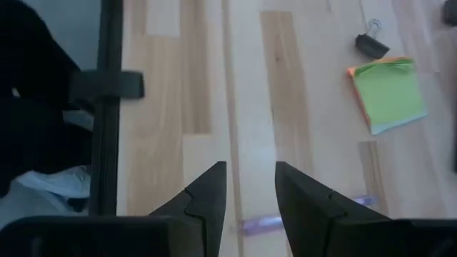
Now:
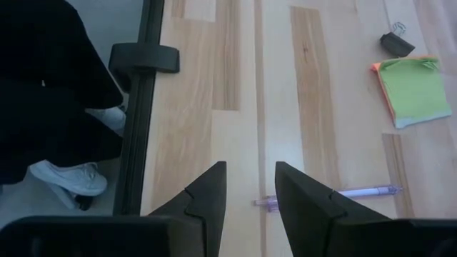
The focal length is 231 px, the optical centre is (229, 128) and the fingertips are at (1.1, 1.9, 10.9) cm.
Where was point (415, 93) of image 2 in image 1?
[391, 97]
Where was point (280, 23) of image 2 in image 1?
[250, 32]
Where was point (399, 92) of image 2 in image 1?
[375, 97]
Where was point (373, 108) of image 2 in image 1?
[349, 115]
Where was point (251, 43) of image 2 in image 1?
[220, 57]
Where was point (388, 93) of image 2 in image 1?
[363, 99]
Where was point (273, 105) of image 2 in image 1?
[246, 123]
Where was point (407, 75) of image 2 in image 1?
[382, 79]
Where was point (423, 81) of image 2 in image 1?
[399, 83]
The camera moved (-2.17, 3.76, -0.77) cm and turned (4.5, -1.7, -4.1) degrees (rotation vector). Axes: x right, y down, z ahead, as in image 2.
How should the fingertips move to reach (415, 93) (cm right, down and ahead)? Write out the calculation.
Match in image 1: (391, 97)
Lens distortion: small
Corrected for the turn = (391, 97) rotated by (-4.5, 1.7, 4.1) degrees = (402, 127)
Disparity in y = 127 − 93 = 34 px
Pixels from centre = 127 − 128 = -1 px
Depth = (focal length × move down − pixels from centre × move ahead) / disparity = (231 × 3.76 − (-1) × (-0.77)) / 34 = (868.56 − 0.77) / 34 = 867.79 / 34 = 25.5 cm
Right of the camera ≈ 20.9 cm
Down from the camera ≈ -4.0 cm
Offset = (right, down, depth) − fingertips = (20.9, -4.0, 25.5) − (1.1, 1.9, 10.9) = (19.8, -5.9, 14.6) cm
Between the fingers? no
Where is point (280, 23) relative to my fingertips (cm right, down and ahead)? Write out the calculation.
Match in image 1: (250, 32)
Lens distortion: small
Corrected for the turn = (250, 32) rotated by (-4.5, 1.7, 4.1) degrees = (262, 54)
Disparity in y = 54 − 23 = 31 px
Pixels from centre = 54 − 128 = -74 px
Depth = (focal length × move down − pixels from centre × move ahead) / disparity = (231 × 3.76 − (-74) × (-0.77)) / 31 = (868.56 − 56.98) / 31 = 811.58 / 31 = 26.2 cm
Right of the camera ≈ 5.8 cm
Down from the camera ≈ -12.1 cm
Offset = (right, down, depth) − fingertips = (5.8, -12.1, 26.2) − (1.1, 1.9, 10.9) = (4.7, -14.0, 15.3) cm
Between the fingers? no
